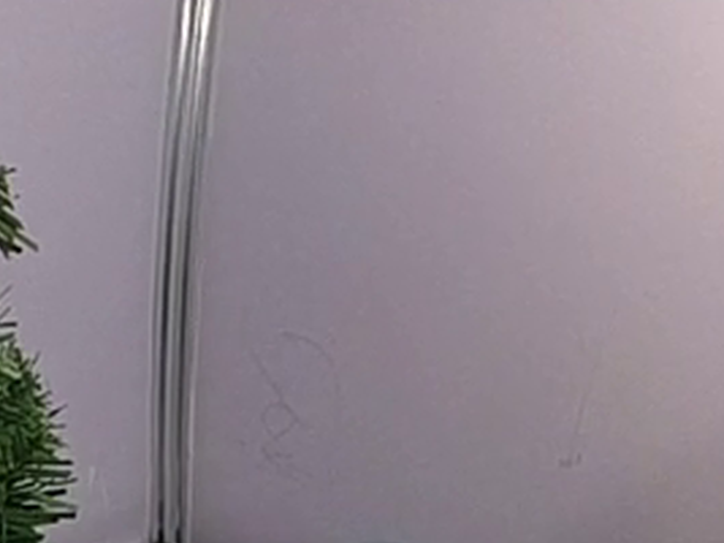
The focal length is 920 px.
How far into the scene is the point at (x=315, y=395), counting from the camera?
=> About 36.4 in.
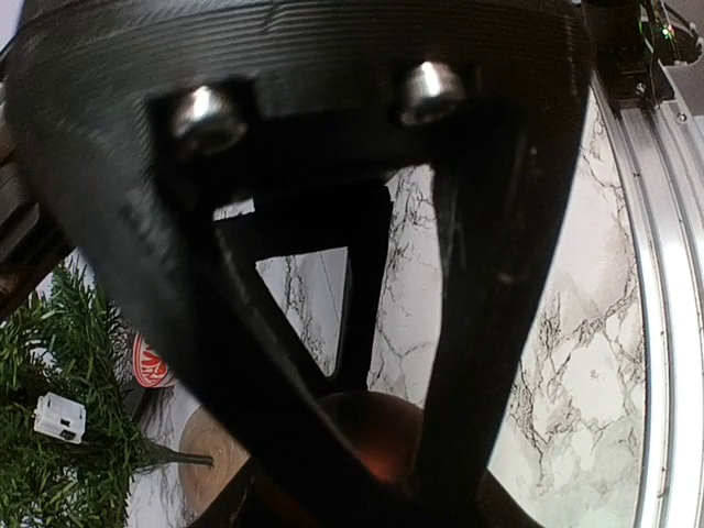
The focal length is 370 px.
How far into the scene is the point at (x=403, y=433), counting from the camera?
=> About 2.7 in.
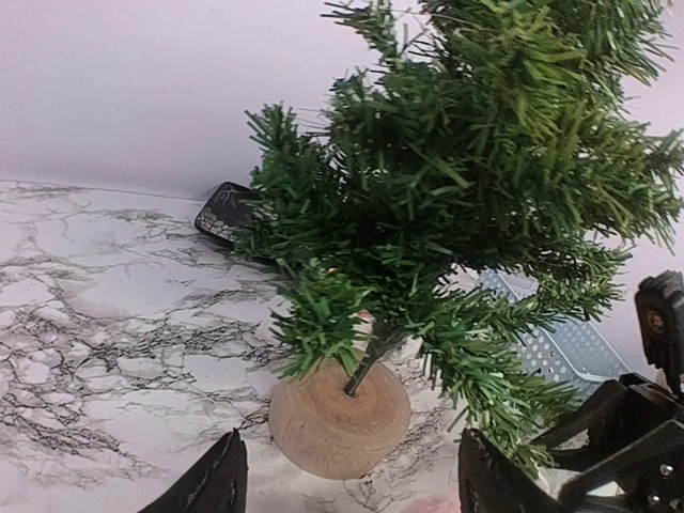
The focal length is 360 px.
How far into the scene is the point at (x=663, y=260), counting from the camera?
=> About 21.2 in.
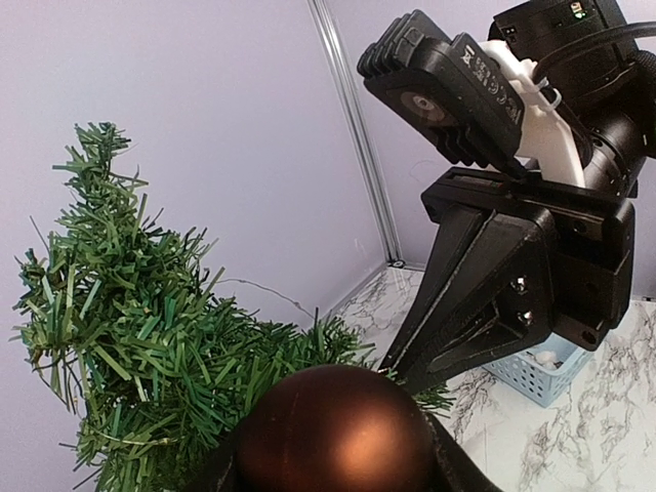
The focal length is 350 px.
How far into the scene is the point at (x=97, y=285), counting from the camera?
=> About 3.5 in.
